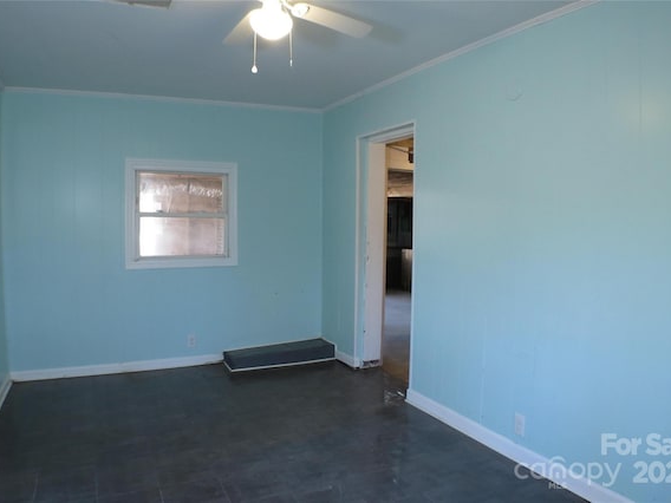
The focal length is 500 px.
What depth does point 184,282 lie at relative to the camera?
4755 millimetres

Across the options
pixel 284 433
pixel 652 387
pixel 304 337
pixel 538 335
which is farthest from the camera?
pixel 304 337

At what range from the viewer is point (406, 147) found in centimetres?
664

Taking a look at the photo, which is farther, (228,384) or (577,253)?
(228,384)

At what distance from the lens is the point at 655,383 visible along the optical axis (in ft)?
7.20

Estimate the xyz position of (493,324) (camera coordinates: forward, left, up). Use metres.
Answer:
(3.05, -0.97, -0.45)

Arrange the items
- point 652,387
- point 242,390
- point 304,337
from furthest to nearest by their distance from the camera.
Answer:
1. point 304,337
2. point 242,390
3. point 652,387

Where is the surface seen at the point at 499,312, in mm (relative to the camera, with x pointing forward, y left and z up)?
(3003, -995, -370)

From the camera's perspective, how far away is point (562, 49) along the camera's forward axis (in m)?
2.59

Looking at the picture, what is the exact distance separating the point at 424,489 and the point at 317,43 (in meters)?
2.66

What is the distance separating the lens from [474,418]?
10.5 ft

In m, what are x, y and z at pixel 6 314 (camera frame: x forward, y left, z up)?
(4.18, 2.73, -0.52)

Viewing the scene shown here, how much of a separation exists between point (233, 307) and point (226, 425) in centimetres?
170

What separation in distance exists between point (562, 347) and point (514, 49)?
1713 millimetres

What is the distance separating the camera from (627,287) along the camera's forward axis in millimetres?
2296

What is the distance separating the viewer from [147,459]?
2897 mm

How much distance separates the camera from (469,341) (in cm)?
324

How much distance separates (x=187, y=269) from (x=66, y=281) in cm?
101

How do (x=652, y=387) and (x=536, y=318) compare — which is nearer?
(x=652, y=387)

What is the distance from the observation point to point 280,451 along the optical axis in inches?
118

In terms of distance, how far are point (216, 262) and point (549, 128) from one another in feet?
10.8

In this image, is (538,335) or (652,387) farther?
(538,335)

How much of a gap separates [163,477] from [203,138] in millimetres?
3091
